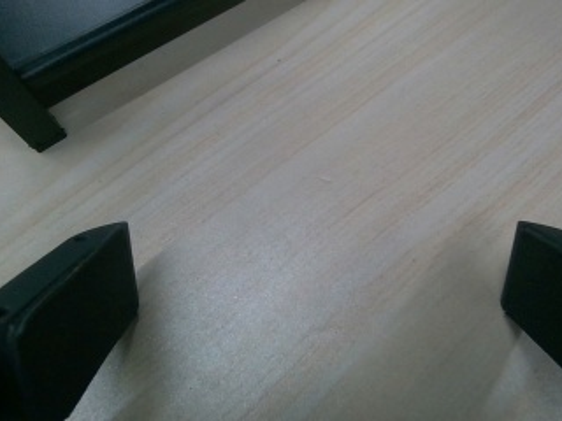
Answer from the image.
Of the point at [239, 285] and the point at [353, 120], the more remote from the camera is the point at [353, 120].
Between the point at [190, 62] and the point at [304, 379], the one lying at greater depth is the point at [190, 62].
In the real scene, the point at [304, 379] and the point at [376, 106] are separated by 12 centimetres, point to point.
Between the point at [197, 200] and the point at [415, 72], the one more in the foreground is the point at [197, 200].
